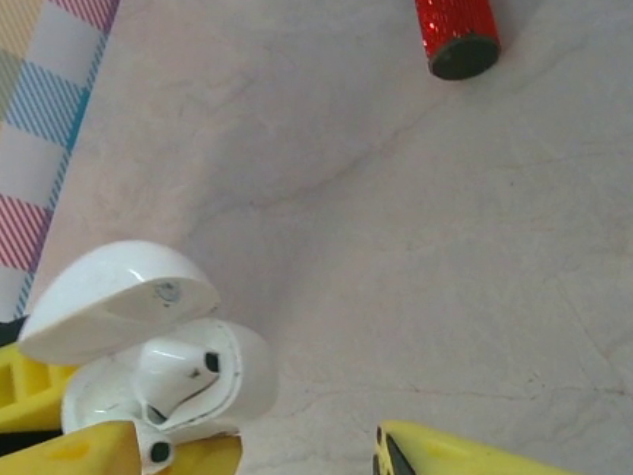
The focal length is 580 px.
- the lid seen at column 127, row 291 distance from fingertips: 0.04 meters
